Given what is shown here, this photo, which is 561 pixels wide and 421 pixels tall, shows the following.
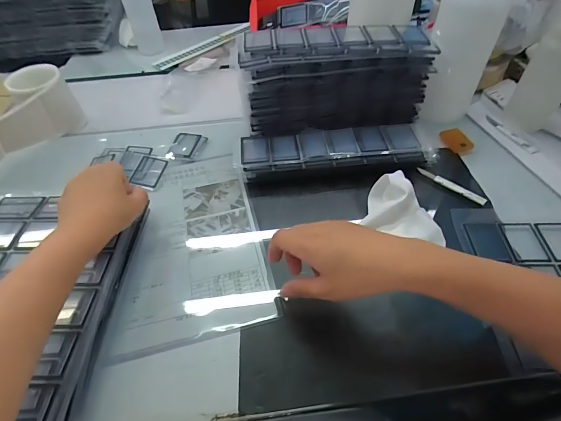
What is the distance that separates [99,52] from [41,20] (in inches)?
5.14

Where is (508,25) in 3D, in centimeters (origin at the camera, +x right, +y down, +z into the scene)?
(39.2, -31.8, 57.6)

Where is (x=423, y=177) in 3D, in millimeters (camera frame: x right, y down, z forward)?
(225, -53, 527)

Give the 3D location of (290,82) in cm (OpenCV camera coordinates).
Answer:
(1.4, -19.0, 49.6)

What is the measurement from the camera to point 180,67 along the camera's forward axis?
0.775 meters

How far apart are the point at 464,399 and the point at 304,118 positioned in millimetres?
924

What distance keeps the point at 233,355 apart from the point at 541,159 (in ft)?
1.771

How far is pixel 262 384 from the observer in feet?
1.127

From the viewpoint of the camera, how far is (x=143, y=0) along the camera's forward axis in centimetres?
76.2

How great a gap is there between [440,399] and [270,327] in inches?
34.74

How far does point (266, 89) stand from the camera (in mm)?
494

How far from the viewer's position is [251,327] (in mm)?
381

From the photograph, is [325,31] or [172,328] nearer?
[172,328]

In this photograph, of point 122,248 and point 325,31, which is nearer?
point 122,248

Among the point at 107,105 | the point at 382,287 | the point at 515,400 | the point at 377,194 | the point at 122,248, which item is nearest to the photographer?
the point at 382,287

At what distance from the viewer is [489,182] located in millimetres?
594

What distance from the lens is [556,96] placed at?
22.11 inches

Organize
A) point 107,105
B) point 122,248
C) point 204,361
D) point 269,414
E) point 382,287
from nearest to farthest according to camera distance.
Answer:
point 382,287 < point 269,414 < point 204,361 < point 122,248 < point 107,105

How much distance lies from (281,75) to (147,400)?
17.26 inches

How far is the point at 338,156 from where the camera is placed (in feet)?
1.656

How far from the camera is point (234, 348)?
370 mm

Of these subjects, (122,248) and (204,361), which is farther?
(122,248)

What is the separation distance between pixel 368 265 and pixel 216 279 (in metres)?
0.219
